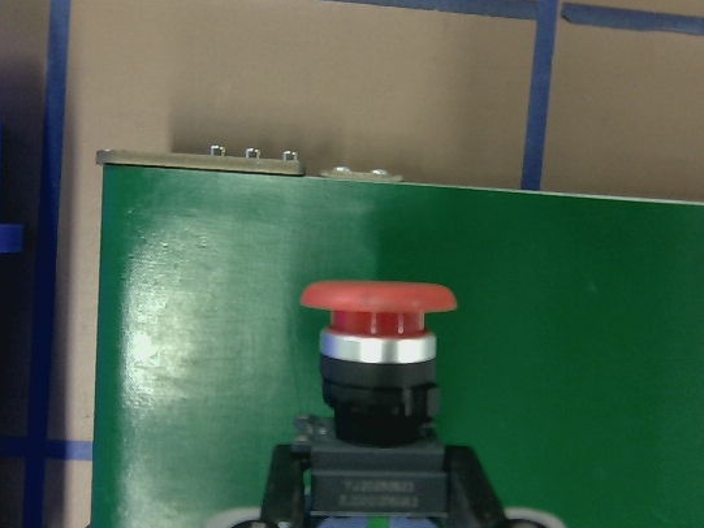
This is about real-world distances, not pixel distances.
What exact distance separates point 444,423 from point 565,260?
0.082 metres

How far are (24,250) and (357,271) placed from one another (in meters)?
0.177

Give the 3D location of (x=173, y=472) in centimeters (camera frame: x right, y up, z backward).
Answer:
(-7.2, -8.4, -24.1)

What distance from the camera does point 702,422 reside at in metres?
0.252

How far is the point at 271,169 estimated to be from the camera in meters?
0.234

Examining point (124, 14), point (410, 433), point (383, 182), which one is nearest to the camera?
point (410, 433)

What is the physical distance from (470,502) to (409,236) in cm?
12.8

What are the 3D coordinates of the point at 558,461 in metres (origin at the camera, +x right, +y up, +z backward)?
(0.084, -0.081, -0.249)

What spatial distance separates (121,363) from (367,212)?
0.115 meters

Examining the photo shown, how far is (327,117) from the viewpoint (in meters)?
0.302

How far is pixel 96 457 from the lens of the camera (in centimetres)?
24.1

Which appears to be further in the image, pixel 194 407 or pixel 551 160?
pixel 551 160

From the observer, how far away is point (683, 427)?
0.252m

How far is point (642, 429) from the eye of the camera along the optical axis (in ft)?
0.822

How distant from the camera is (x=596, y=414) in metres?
0.249

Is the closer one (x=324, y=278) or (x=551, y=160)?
(x=324, y=278)

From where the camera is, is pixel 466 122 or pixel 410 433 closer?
pixel 410 433

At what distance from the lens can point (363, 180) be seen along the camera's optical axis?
23.8 cm

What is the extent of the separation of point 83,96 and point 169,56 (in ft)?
0.155

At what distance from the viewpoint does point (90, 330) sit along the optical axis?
11.92 inches

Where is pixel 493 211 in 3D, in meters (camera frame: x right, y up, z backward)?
(0.056, 0.021, -0.242)

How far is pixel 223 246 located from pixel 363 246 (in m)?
0.055

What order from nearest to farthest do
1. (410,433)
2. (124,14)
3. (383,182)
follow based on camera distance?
(410,433) < (383,182) < (124,14)
